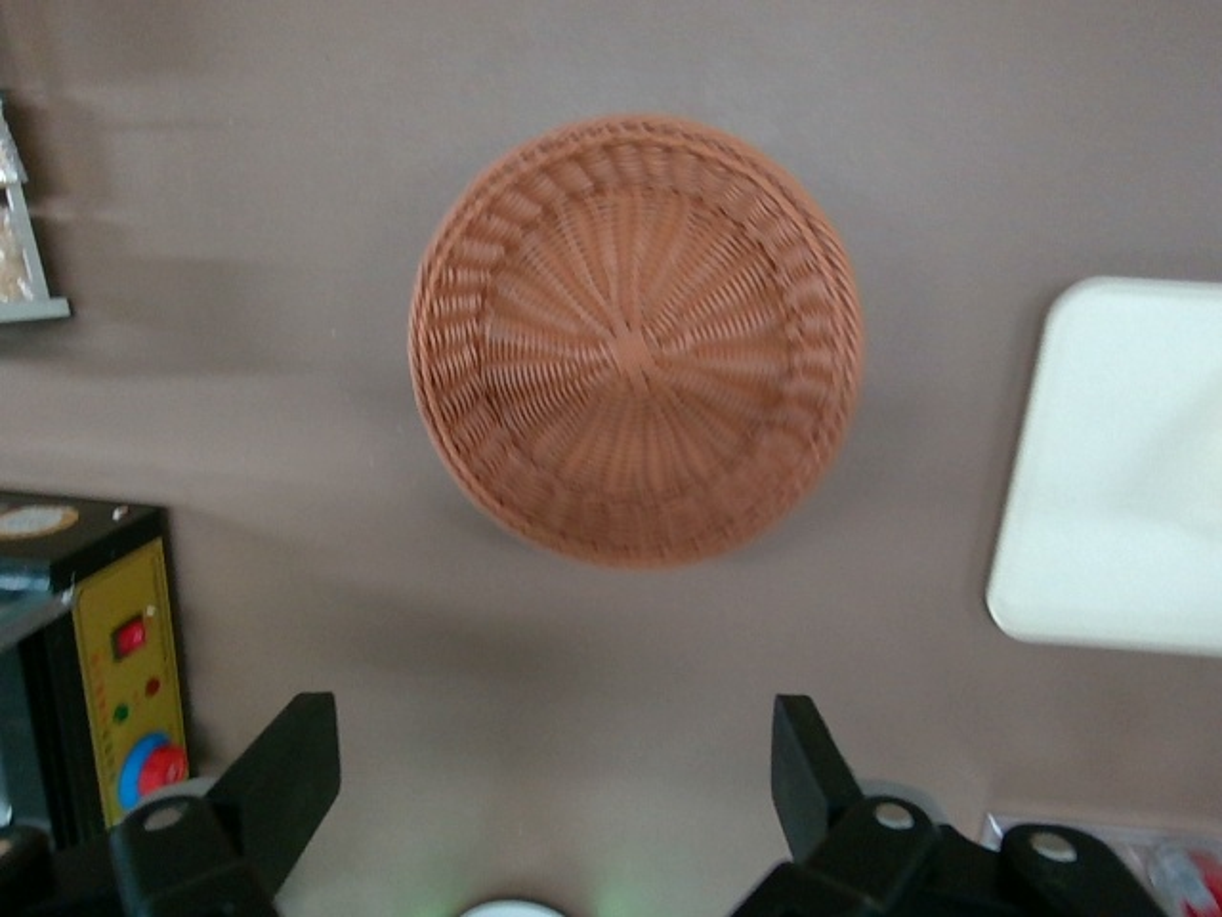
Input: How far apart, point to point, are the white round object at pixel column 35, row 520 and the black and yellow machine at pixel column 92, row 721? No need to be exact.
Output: ~0.15 metres
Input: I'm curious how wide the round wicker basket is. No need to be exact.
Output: ~0.29 metres
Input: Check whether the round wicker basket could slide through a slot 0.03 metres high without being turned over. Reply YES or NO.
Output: NO
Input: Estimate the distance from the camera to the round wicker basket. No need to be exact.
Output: ~0.52 metres
